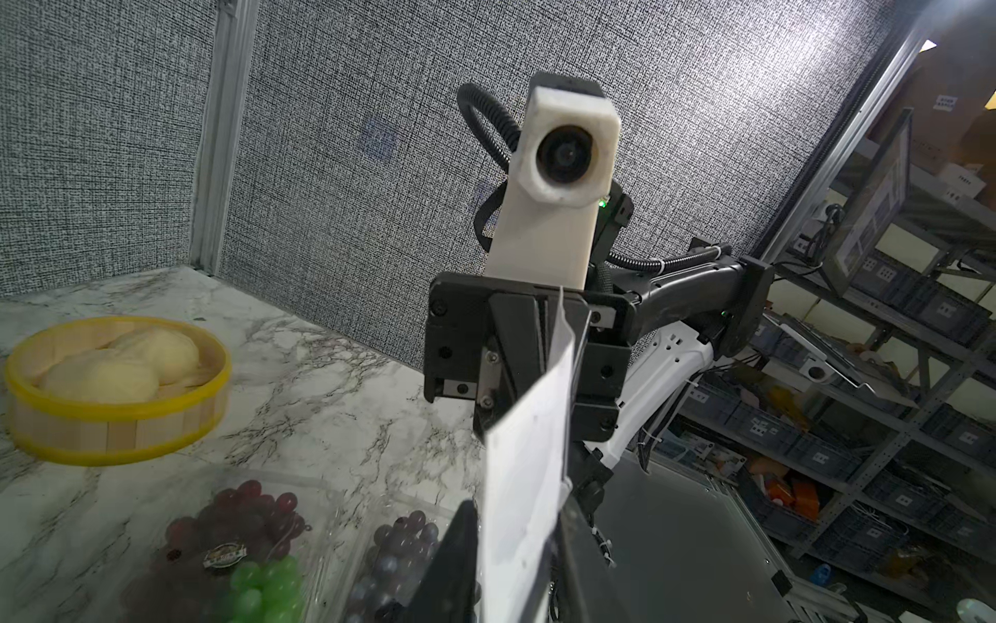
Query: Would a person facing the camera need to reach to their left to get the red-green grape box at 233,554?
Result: No.
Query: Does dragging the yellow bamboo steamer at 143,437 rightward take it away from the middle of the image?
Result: No.
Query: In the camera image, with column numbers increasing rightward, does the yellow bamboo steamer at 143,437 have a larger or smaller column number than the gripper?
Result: Smaller.
